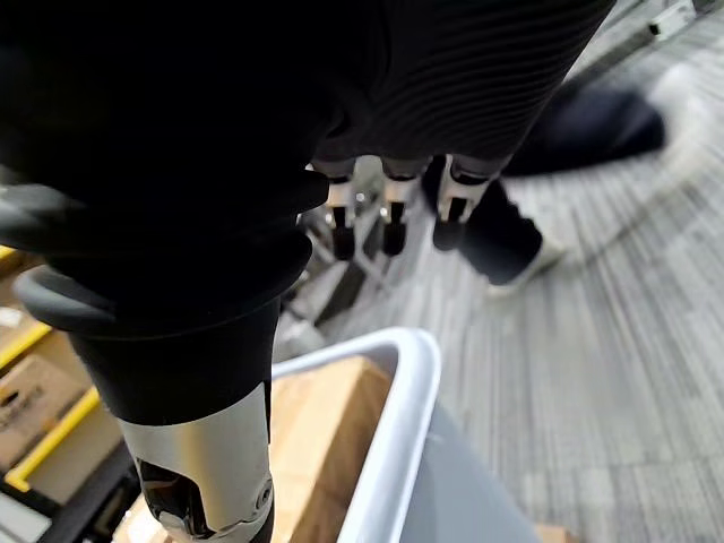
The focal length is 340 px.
The spot at (550,318) is how far from the camera?
Answer:
about 891 millimetres
Which of the spot at (672,455) and the spot at (453,36) is the camera farther from?
Answer:
the spot at (672,455)
The spot at (623,420) is how far from the camera?
Answer:
about 621 millimetres
For this image, determine the depth of the spot at (586,393).
Answer:
about 702 millimetres
how far away is the spot at (324,180) from the camera in this shot
Answer:
about 68 millimetres
